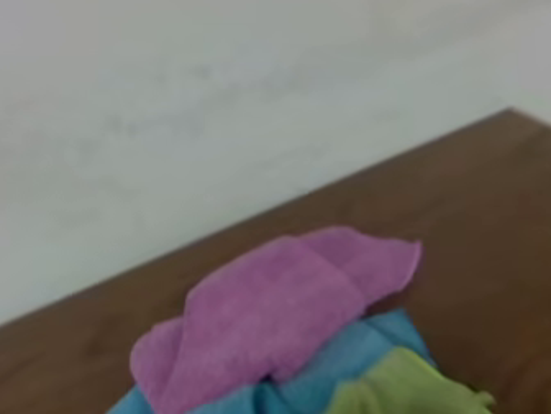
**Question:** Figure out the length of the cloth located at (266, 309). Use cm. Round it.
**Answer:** 25

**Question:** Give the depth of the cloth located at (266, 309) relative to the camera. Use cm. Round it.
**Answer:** 41

